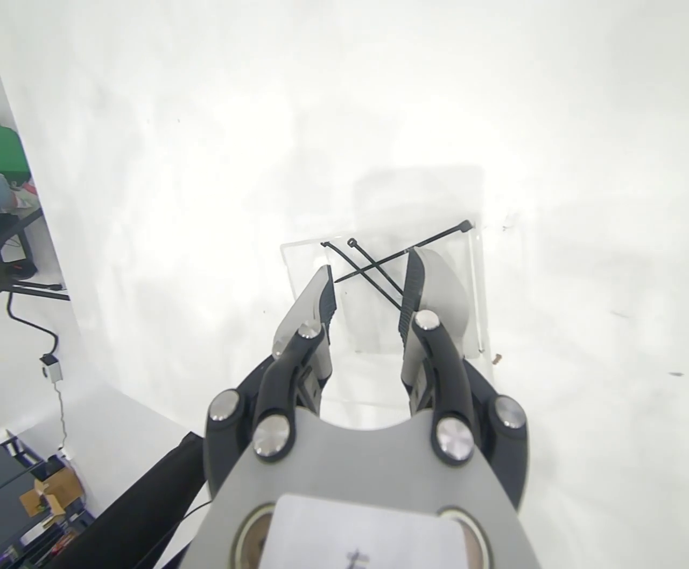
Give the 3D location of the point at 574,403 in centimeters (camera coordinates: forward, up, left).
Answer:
(13.0, -7.5, -11.3)

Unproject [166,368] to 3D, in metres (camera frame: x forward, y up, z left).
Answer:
(0.263, -0.112, 0.218)

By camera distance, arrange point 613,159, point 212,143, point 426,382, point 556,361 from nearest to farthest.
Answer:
point 426,382 < point 613,159 < point 556,361 < point 212,143

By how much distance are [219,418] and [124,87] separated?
0.262m

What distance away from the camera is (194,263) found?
0.684ft

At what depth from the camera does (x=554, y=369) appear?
129mm

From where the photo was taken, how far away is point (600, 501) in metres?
0.139

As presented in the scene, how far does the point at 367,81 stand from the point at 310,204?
7.4cm

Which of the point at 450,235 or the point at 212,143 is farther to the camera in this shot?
the point at 212,143

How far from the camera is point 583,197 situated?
10.7 centimetres

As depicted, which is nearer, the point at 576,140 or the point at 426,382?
the point at 426,382

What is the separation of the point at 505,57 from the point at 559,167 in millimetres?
53

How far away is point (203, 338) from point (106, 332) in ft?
0.543

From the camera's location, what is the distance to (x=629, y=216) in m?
0.103

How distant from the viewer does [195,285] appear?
0.215m

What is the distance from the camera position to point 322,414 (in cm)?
20.1

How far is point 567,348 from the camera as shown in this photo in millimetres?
125

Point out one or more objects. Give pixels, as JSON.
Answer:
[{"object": "black zip ties", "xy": [435, 237]}, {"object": "clear tray", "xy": [479, 281]}]
